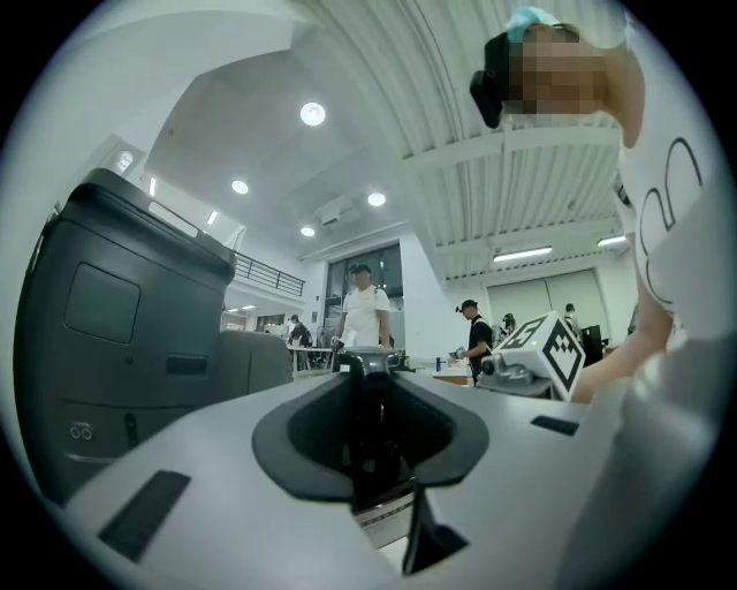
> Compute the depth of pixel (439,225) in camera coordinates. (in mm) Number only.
2536
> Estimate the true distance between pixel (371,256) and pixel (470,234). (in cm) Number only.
402.8
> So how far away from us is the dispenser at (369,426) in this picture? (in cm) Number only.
8.8
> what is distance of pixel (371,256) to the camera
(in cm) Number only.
636.6
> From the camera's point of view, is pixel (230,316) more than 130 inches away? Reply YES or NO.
YES
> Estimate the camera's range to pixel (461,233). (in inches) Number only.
105.5
